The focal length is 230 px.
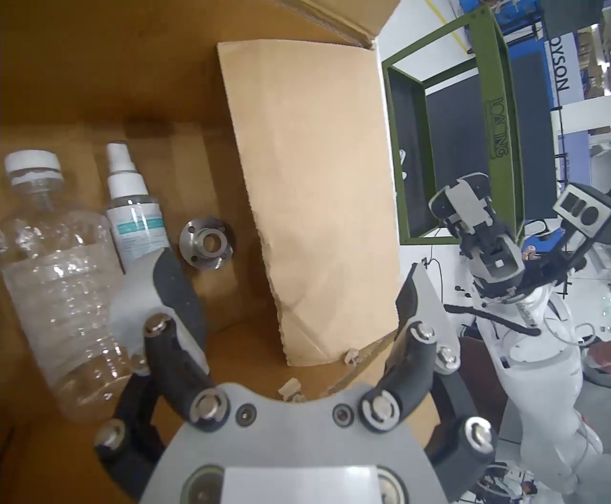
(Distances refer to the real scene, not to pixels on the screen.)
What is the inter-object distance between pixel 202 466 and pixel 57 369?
0.21 metres

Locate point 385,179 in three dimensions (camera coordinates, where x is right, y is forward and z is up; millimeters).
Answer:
(73, 187, 61)

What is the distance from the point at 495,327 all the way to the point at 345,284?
0.915 ft

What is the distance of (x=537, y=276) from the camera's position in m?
0.24

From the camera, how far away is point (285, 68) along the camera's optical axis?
146 millimetres

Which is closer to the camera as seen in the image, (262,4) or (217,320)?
(262,4)

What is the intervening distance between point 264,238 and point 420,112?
1.20 metres

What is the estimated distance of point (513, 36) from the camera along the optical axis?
270.3 cm

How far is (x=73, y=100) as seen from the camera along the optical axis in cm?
14.9

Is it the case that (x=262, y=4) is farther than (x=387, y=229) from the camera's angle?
No

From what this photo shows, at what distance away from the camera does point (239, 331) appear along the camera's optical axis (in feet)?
0.81

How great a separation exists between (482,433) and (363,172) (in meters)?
0.16

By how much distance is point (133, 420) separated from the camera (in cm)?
7.0

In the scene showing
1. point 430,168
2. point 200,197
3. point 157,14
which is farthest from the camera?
point 430,168

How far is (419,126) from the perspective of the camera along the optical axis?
3.339 feet

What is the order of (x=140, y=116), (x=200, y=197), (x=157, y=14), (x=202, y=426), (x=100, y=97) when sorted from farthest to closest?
(x=200, y=197) > (x=140, y=116) > (x=100, y=97) > (x=157, y=14) > (x=202, y=426)

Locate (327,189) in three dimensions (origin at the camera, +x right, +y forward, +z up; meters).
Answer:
(0.022, 0.167, 0.047)

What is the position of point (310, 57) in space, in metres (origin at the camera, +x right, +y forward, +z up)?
(0.009, 0.151, 0.134)

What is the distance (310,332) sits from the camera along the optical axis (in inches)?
6.64

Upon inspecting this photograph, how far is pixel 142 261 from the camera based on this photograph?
0.10m

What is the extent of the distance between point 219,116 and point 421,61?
276.8 centimetres

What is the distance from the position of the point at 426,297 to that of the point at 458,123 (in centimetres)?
136.4

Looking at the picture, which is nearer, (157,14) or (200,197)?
(157,14)
